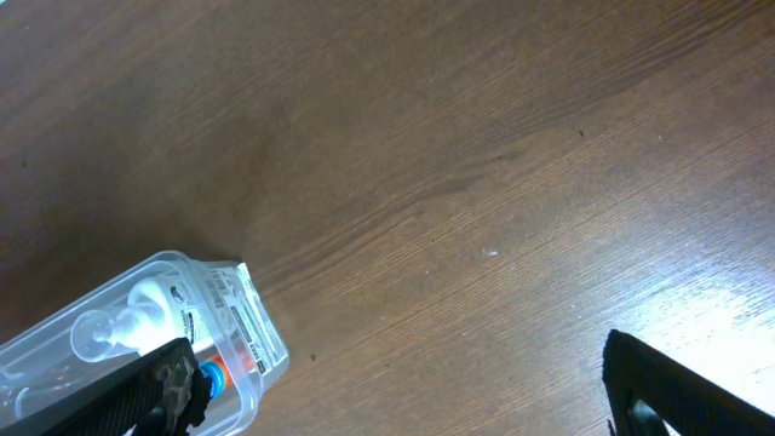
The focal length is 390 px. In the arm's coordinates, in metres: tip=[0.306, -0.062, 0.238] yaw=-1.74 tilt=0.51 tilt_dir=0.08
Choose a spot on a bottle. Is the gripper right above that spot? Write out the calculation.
Bottle: pixel (133, 327)
Spot straight below the gripper: (424, 274)
Offset right in the picture ≈ -0.181 m
Offset up in the picture ≈ -0.027 m
Picture right, in the arm's axes = (cos(yaw), sin(yaw)) = (cos(-1.74), sin(-1.74)) = (-0.168, -0.986)
Picture up, in the arm's axes = (-sin(yaw), cos(yaw)) = (0.986, -0.168)
Move = offset right * picture right + offset up * picture up = -0.181 * (-0.168, -0.986) + (-0.027) * (0.986, -0.168) = (0.004, 0.183) m
New position = tip + move = (0.306, -0.062) + (0.004, 0.183) = (0.310, 0.121) m
Length of the move = sqrt(0.004^2 + 0.183^2) = 0.183 m
Lined up (within 0.02 m)? 0.183 >= 0.02, so no
